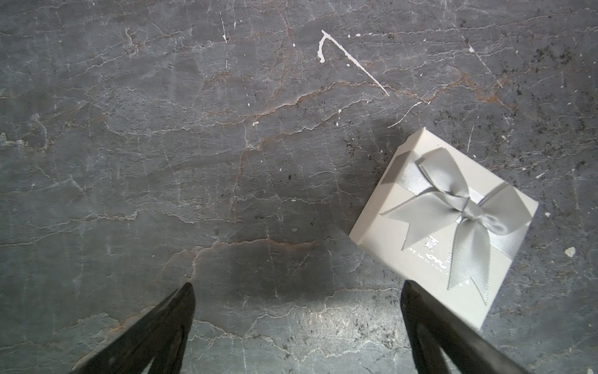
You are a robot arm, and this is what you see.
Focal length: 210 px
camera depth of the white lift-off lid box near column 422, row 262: 11.2 centimetres.
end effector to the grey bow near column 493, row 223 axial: 2.5 centimetres.
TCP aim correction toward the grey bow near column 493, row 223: 10.2 centimetres to the right; 1.9 centimetres up.
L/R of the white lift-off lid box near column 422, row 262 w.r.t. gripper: Right.
